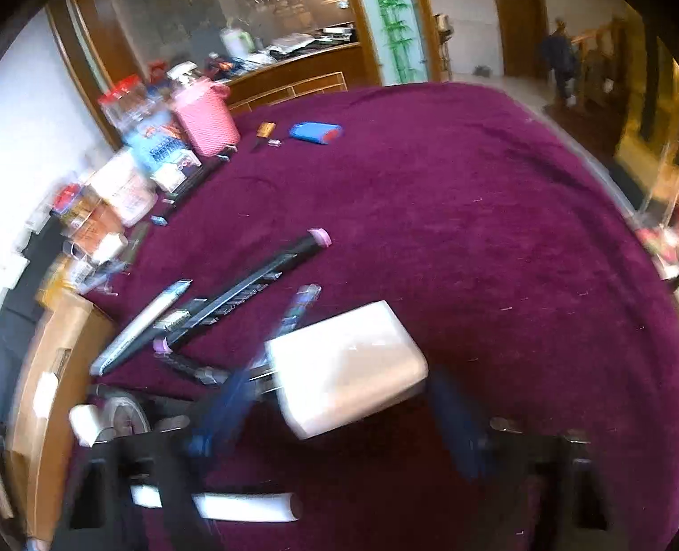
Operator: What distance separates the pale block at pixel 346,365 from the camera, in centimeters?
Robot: Roughly 11.0 centimeters
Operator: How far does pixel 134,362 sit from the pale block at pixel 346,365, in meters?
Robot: Roughly 0.197 meters
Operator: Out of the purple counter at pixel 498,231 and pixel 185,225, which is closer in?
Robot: The purple counter at pixel 498,231
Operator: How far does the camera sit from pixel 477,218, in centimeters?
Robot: Roughly 18.3 centimeters
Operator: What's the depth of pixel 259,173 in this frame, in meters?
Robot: Roughly 0.319 meters
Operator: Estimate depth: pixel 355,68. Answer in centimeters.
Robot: Roughly 84.6 centimeters
